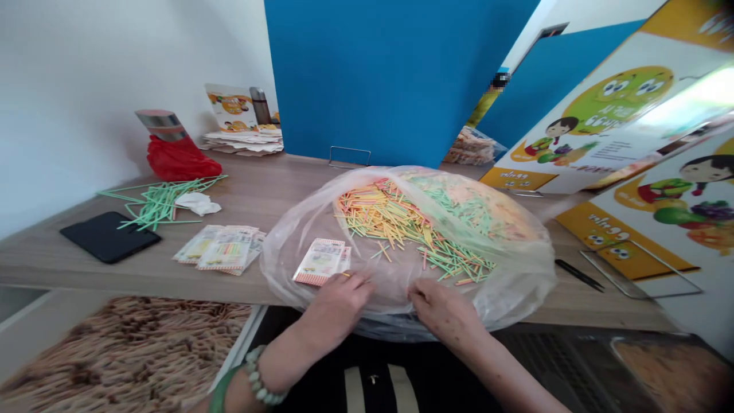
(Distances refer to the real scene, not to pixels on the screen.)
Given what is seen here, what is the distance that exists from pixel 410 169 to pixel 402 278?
0.44 m

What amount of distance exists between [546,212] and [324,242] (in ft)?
3.52

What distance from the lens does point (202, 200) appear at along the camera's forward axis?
0.43 m

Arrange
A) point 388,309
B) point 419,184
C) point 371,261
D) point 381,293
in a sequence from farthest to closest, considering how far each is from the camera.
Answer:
1. point 419,184
2. point 371,261
3. point 381,293
4. point 388,309

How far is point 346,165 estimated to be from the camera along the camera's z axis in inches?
27.41

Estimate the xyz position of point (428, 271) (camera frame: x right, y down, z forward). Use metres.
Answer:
(0.140, 0.182, 0.375)

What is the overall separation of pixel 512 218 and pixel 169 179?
97.6 cm

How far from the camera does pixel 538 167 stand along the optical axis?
63.8 centimetres

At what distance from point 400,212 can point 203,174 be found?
547 mm

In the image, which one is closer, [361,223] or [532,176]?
[361,223]

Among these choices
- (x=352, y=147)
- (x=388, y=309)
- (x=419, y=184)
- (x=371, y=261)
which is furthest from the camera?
(x=352, y=147)

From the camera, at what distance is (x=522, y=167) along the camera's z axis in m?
0.64

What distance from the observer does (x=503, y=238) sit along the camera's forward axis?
464 millimetres

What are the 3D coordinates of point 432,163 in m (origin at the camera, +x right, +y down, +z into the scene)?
(0.271, -0.215, 0.687)

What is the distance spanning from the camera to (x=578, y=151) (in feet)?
1.90

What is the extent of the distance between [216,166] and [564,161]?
3.690 feet

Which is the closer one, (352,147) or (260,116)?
(352,147)

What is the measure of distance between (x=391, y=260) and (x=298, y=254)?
19.3 centimetres

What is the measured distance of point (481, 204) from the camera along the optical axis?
0.52 metres

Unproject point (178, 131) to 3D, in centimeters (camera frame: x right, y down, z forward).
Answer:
(-43.0, -23.4, 41.7)

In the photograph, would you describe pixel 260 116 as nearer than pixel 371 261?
No

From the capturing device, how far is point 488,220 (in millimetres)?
481

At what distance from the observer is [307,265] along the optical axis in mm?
334
